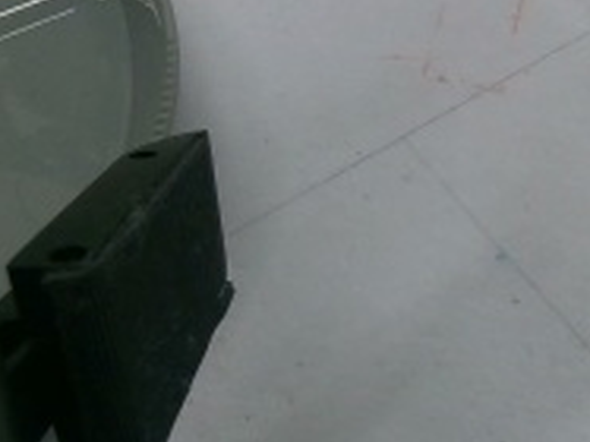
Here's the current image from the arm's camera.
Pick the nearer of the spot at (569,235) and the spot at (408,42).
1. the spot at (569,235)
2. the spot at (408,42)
1
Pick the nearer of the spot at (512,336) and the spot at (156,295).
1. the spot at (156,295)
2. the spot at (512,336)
1
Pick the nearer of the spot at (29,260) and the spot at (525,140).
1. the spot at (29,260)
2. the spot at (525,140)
1
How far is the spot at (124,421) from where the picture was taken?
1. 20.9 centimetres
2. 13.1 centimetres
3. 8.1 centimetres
3
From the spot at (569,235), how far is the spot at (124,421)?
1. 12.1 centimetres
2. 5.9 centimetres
1
